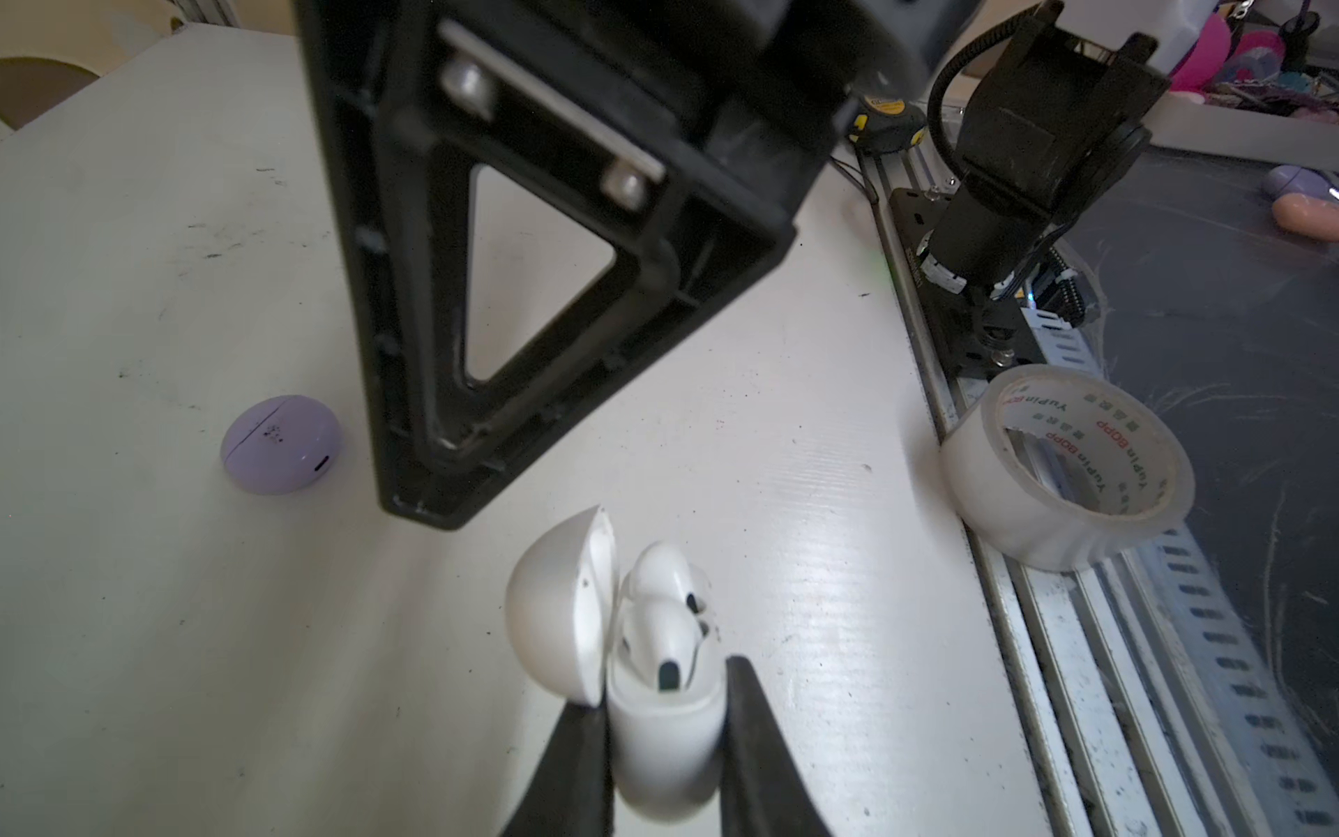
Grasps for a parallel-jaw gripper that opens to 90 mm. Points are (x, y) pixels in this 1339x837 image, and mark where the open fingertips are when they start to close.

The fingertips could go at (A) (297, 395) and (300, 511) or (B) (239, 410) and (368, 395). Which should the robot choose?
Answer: A

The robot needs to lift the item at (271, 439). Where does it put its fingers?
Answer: [[223, 505], [354, 404]]

